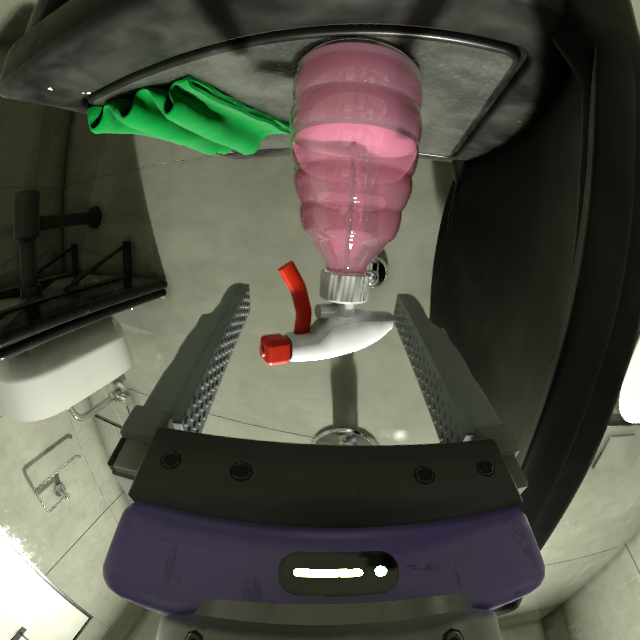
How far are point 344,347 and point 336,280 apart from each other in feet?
0.154

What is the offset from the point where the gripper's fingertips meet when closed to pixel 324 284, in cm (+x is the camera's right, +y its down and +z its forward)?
(0.1, -1.2, 2.6)

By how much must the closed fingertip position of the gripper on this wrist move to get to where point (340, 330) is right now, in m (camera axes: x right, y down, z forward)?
(0.012, 0.017, 0.031)

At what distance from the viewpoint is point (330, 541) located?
0.041 m

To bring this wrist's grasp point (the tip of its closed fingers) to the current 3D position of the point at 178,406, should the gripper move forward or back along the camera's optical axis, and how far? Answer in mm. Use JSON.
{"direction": "back", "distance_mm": 88}

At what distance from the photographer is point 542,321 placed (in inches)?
6.02

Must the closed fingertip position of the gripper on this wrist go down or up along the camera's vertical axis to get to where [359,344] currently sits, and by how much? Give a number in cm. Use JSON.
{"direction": "down", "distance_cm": 2.7}

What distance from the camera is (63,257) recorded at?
2.269 ft

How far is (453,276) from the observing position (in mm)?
388

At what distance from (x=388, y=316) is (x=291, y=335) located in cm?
7.6

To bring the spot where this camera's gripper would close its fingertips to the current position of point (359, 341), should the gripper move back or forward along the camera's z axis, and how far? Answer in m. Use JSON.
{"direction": "forward", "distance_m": 0.042}

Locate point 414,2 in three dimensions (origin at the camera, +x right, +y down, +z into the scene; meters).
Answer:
(0.044, -0.148, 0.082)

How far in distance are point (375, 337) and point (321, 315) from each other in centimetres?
4.8

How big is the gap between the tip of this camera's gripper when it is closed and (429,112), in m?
0.207

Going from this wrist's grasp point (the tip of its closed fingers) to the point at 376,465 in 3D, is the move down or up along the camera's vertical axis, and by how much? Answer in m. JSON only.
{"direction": "down", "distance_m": 0.040}

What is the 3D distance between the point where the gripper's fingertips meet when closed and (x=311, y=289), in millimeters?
407

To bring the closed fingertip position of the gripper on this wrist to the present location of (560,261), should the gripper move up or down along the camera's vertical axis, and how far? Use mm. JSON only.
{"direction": "up", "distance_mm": 20}

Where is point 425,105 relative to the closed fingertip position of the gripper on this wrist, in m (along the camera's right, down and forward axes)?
(0.088, -0.173, 0.037)

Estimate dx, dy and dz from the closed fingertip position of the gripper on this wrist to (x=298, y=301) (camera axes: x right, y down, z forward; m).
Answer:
(-0.015, -0.001, 0.018)

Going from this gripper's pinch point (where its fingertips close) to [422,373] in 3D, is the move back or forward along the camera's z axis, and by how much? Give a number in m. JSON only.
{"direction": "back", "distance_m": 0.048}
